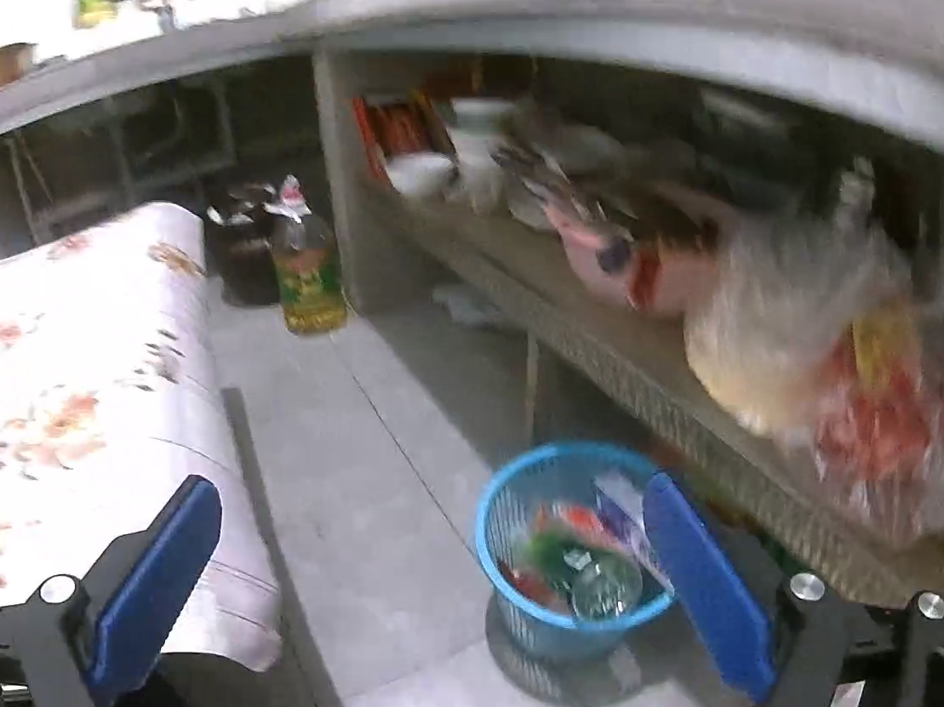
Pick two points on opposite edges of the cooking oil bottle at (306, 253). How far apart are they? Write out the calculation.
Physical size ≈ 15.6 cm
Edges: (271, 261), (334, 248)
Size in pixels = √((334 - 271)² + (261 - 248)²) = 64 px
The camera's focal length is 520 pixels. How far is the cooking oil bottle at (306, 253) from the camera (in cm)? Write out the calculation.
Depth = focal length × physical size / size in pixels = 520 × 15.6 / 64 = 126.8 cm
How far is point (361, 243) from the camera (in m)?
1.228
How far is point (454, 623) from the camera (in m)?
0.644
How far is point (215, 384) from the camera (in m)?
0.439
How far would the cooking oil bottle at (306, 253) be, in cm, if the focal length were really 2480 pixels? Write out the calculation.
Depth = focal length × physical size / size in pixels = 2480 × 15.6 / 64 = 604.5 cm
